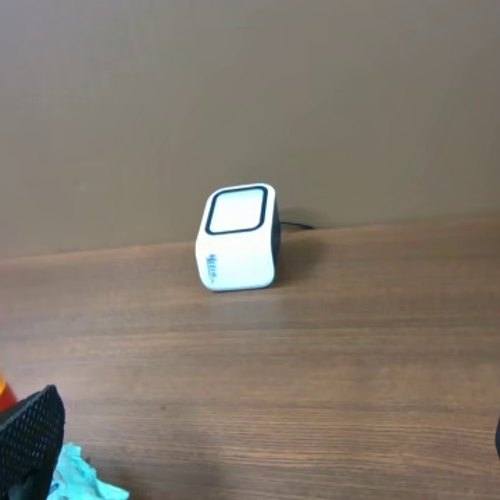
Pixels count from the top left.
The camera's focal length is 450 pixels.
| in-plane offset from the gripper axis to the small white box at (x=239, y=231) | left: 4.9 centimeters, down: 12.4 centimeters |
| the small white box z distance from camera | 51.2 centimeters |
